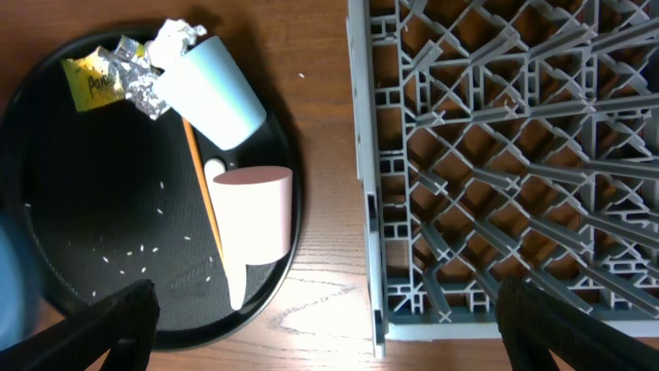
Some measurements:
Could you tell me the width of the cup near column 202, row 87 in mm? Roughly 85 mm.
Estimate how far the cup near column 202, row 87 lies from the round black tray near column 88, row 161 in the physical scene. (Unit: mm) Roughly 202 mm.
